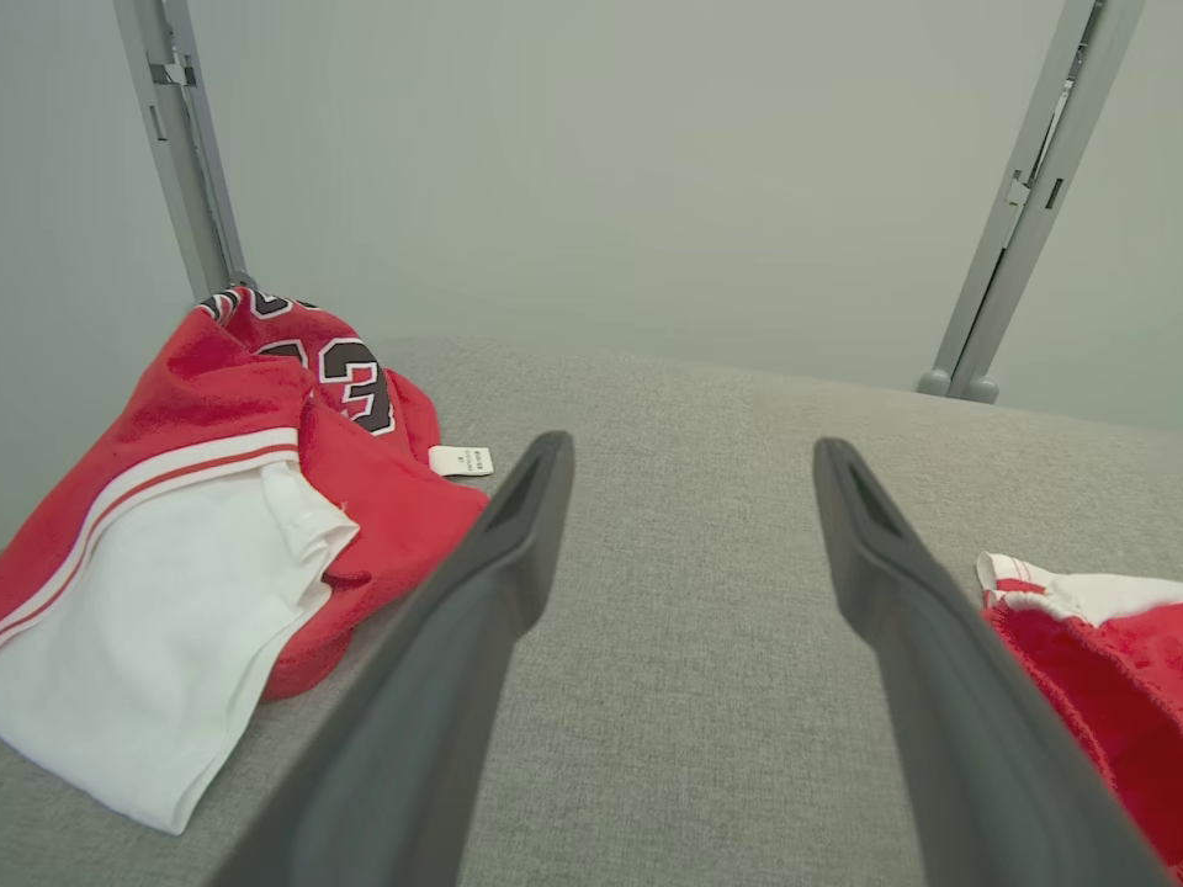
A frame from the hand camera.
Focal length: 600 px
1. How long is the garment @ (x=255, y=513) from one end to the other? Tell me briefly.
Looks like 22.2 centimetres.
